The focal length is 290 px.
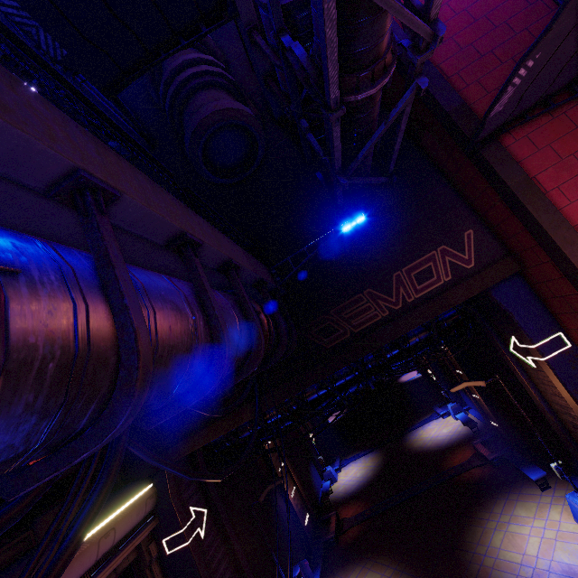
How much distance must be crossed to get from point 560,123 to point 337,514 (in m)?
22.4

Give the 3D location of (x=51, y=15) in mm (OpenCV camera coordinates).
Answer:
(-5095, -5871, 6211)

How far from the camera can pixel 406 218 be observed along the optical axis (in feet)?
31.6

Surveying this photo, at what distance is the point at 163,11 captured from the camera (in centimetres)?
709

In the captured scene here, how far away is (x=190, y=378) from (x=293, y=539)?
60.2 feet

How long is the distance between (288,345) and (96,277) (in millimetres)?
7078

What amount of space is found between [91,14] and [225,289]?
22.6 feet

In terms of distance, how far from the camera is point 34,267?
176cm

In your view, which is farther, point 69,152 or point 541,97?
point 541,97

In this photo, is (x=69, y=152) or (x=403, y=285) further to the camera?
(x=403, y=285)

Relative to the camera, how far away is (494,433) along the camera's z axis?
17.6 meters

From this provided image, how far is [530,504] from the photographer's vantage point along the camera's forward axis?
1245cm

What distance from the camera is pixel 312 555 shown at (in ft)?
51.1

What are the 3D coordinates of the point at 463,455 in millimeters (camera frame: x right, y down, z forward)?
(10903, 10396, 18031)

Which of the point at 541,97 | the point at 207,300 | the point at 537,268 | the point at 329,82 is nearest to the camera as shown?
the point at 207,300

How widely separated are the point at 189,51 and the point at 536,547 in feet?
74.0

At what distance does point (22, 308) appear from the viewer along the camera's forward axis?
5.14 feet

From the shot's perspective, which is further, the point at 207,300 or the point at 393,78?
the point at 393,78

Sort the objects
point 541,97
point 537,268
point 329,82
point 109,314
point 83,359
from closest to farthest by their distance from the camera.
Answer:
point 83,359, point 109,314, point 329,82, point 541,97, point 537,268

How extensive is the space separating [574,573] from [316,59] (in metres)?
16.6

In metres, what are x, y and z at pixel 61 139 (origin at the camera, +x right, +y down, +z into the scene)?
(-1.72, -1.13, 2.19)

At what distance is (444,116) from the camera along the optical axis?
7.78 m

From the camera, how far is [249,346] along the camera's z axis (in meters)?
5.16
